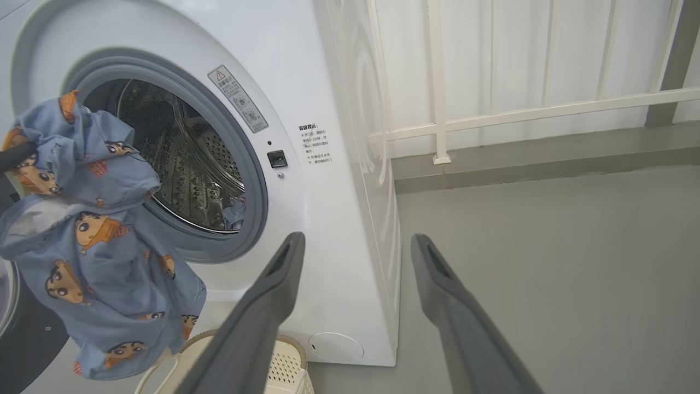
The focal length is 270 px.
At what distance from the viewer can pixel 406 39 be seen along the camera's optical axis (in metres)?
0.823

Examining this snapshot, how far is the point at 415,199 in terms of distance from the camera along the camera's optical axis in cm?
96.3

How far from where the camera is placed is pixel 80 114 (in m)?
0.241

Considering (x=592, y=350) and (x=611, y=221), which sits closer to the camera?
(x=592, y=350)

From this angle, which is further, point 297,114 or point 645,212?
point 645,212

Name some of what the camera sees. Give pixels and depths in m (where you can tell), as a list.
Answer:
- white railing (492, 115): 0.896 m
- washing machine door (33, 345)

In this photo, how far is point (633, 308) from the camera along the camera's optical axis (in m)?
0.469

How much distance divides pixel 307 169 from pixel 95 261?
0.741 ft

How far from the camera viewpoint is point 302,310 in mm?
430

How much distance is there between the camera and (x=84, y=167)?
0.248m

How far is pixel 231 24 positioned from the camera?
240mm

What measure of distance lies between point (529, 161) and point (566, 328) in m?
0.581

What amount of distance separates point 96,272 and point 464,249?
72.3 cm

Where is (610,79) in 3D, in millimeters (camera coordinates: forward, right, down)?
(800, 820, -366)

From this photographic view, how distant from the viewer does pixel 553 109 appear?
0.853 meters

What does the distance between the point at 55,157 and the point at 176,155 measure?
1.179 ft

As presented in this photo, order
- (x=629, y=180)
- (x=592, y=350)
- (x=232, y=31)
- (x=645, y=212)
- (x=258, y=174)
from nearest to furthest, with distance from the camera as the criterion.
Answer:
1. (x=232, y=31)
2. (x=258, y=174)
3. (x=592, y=350)
4. (x=645, y=212)
5. (x=629, y=180)

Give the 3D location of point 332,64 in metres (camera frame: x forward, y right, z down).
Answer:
(0.256, -0.016, -0.126)
